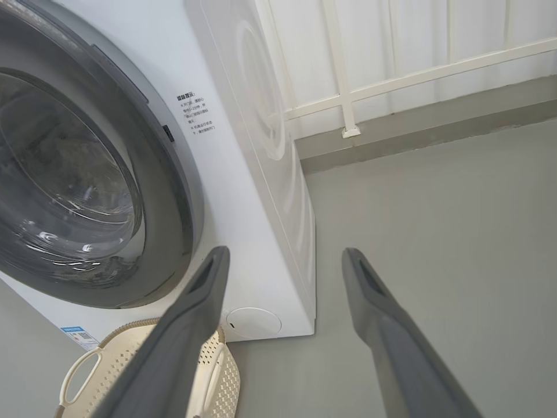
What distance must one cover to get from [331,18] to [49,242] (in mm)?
992

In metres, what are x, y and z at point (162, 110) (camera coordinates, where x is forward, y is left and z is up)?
(0.311, 0.129, 0.109)

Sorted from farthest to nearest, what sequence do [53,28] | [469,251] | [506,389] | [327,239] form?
[327,239], [469,251], [506,389], [53,28]

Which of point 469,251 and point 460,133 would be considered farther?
point 460,133

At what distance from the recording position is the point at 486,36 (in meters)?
0.94

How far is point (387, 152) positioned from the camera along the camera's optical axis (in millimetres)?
1044

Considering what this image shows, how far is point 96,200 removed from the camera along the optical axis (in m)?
0.45

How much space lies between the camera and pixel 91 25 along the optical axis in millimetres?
285

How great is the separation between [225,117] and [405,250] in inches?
20.80

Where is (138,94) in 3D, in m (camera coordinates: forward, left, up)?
(0.290, 0.146, 0.119)

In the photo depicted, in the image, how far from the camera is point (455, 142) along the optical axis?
3.206 feet

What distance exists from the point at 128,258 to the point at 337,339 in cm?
39.7

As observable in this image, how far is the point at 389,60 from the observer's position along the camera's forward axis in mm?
1003

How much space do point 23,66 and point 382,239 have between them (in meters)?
0.72

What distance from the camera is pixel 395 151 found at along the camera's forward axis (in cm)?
103.6

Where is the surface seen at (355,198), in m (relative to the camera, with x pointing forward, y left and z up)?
(0.895, -0.241, 0.031)

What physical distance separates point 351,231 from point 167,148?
582mm

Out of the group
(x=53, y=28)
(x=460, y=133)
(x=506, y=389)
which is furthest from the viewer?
(x=460, y=133)

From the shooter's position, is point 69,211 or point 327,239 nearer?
point 69,211

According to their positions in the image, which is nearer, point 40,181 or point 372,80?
point 40,181

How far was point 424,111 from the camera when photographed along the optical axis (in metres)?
1.11

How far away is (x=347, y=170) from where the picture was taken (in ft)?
3.50

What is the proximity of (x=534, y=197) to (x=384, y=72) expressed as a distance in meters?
0.64
